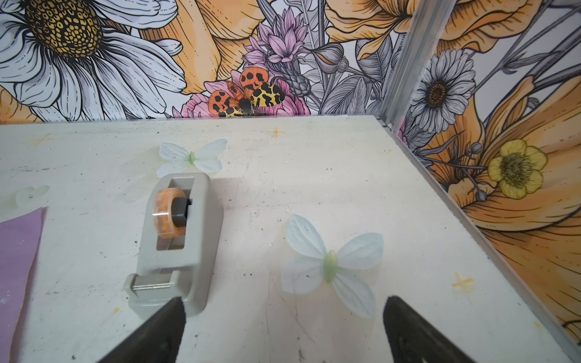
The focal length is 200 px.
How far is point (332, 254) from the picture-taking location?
0.208m

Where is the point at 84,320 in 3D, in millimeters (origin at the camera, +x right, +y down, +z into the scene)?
(-162, 96, 163)

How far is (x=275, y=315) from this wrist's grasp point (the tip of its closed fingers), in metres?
0.087

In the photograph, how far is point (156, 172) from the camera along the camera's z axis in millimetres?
282

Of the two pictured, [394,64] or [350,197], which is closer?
[350,197]

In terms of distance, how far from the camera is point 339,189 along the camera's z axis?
0.270 m

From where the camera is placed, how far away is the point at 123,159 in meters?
0.299

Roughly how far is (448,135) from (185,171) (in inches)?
16.37

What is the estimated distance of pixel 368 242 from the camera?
0.218m

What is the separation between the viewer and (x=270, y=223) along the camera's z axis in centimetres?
23.0

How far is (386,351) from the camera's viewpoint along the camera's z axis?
0.509 feet

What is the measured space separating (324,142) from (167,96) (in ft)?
1.022

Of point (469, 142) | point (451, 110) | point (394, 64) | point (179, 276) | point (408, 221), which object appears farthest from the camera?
point (394, 64)

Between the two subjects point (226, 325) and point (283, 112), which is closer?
point (226, 325)

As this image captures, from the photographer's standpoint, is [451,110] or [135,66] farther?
[135,66]

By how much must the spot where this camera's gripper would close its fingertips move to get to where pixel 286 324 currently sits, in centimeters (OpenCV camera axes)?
(0.2, 5.0, 7.1)

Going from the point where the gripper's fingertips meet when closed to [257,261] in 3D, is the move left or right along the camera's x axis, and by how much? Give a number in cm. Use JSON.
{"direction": "left", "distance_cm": 2.6}

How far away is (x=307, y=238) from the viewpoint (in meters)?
0.219

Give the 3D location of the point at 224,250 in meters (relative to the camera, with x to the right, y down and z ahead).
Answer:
(-0.061, 0.055, 0.204)

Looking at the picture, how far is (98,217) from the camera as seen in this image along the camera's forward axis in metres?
0.229

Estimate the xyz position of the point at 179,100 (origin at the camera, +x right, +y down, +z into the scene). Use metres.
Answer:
(-0.208, -0.169, 0.399)

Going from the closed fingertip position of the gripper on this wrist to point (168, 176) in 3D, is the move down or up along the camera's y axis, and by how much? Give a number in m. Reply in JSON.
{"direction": "up", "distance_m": 0.065}

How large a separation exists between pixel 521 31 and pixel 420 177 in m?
0.181

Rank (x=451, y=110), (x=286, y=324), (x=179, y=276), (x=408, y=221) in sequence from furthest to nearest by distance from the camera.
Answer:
(x=451, y=110) > (x=408, y=221) > (x=286, y=324) > (x=179, y=276)

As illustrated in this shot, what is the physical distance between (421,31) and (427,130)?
0.155m

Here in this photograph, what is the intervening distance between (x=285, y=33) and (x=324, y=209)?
294 mm

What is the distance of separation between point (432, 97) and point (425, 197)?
0.205 metres
